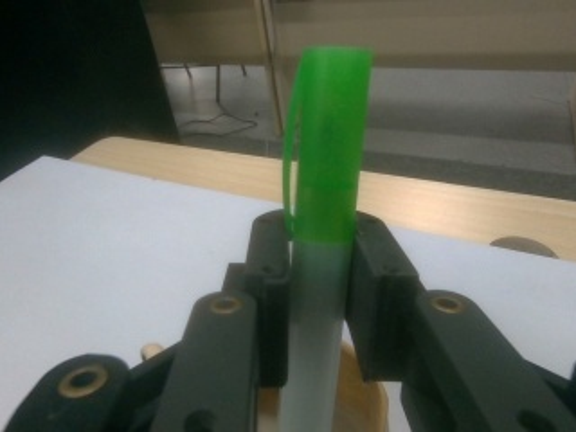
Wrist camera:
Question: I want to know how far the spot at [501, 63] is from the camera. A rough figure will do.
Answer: 138 cm.

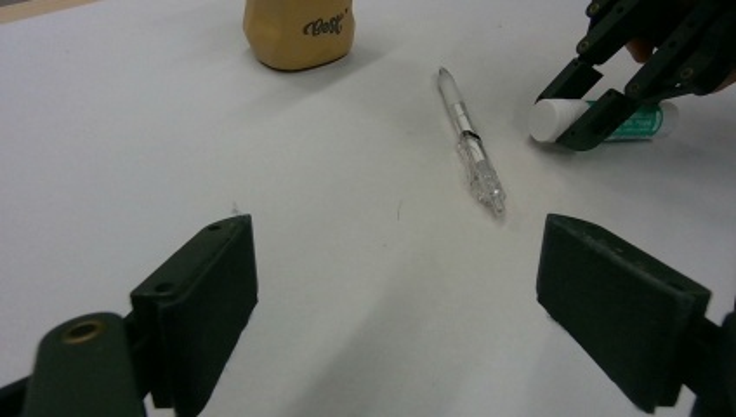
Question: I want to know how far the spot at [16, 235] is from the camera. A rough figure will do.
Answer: 17 cm.

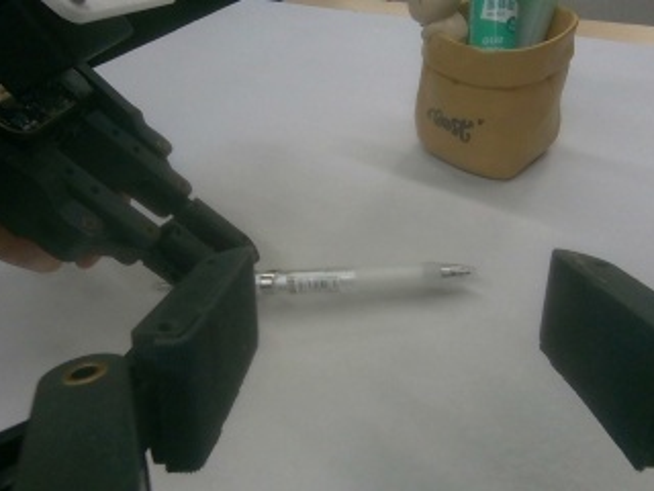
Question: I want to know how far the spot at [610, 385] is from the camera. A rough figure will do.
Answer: 7 cm.

